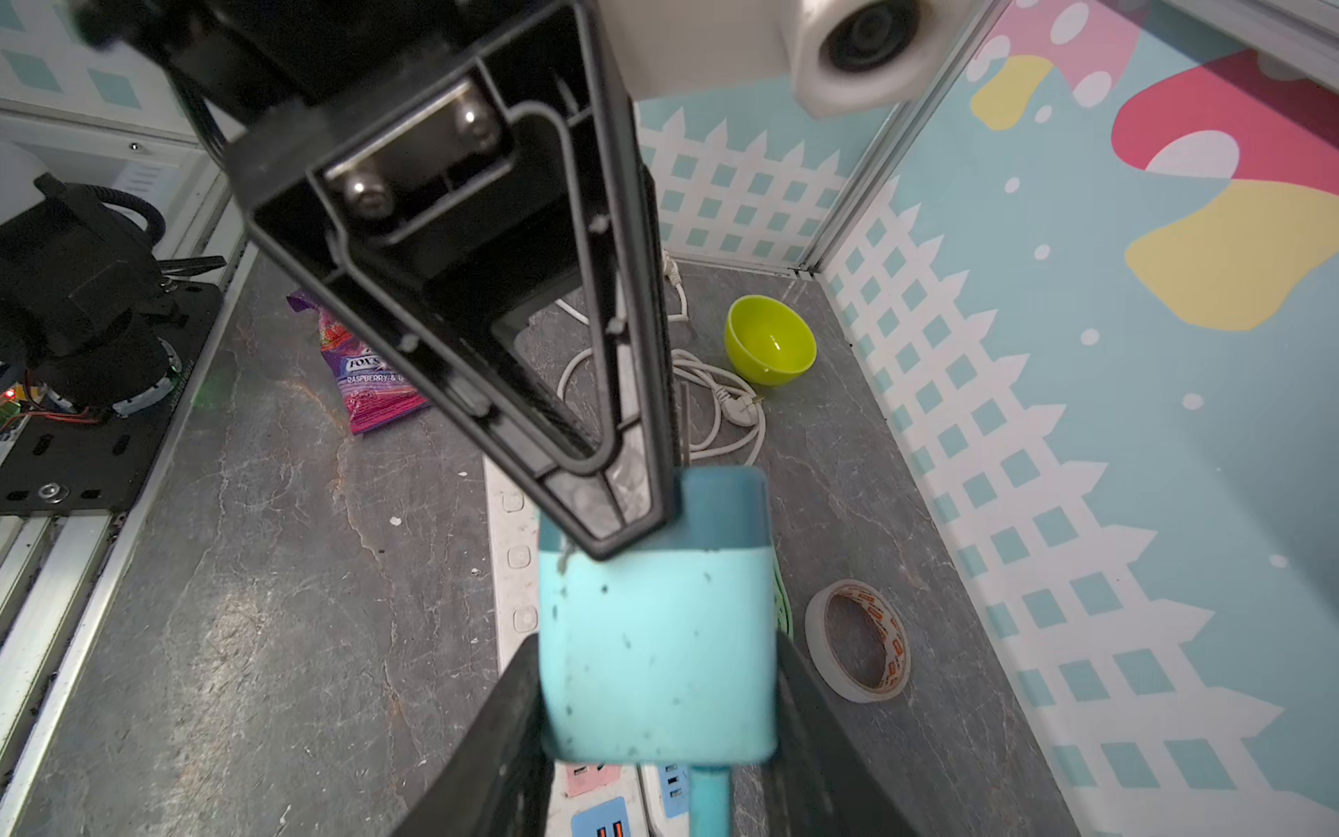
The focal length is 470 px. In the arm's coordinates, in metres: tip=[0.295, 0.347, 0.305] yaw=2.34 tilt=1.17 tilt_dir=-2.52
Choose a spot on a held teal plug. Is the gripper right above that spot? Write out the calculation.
Held teal plug: at (657, 636)
Going straight down, the gripper lands at: (661, 672)
Gap right in the picture ≈ -0.007 m
Gap up in the picture ≈ 0.001 m
Picture right, in the arm's axes = (cos(yaw), sin(yaw)) = (cos(2.34), sin(2.34)) = (-0.696, 0.718)
Picture up, in the arm's axes = (-sin(yaw), cos(yaw)) = (-0.718, -0.696)
Move = gap right * picture right + gap up * picture up = -0.007 * (-0.696, 0.718) + 0.001 * (-0.718, -0.696) = (0.004, -0.006) m
New position = tip + move = (0.295, 0.347) + (0.004, -0.006) = (0.299, 0.341) m
Length of the move = sqrt(0.004^2 + (-0.006)^2) = 0.007 m
Lined up (within 0.02 m)? 0.007 < 0.02, so yes
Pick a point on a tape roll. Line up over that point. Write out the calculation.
Tape roll: at (859, 643)
Going straight down, the gripper lands at: (661, 672)
Gap right in the picture ≈ 0.288 m
Gap up in the picture ≈ 0.094 m
Picture right, in the arm's axes = (cos(yaw), sin(yaw)) = (cos(2.34), sin(2.34)) = (-0.696, 0.718)
Picture up, in the arm's axes = (-sin(yaw), cos(yaw)) = (-0.718, -0.696)
Move = gap right * picture right + gap up * picture up = 0.288 * (-0.696, 0.718) + 0.094 * (-0.718, -0.696) = (-0.268, 0.141) m
New position = tip + move = (0.295, 0.347) + (-0.268, 0.141) = (0.027, 0.488) m
Length of the move = sqrt((-0.268)^2 + 0.141^2) = 0.303 m
Lined up before moving (within 0.02 m)? 0.303 >= 0.02, so no
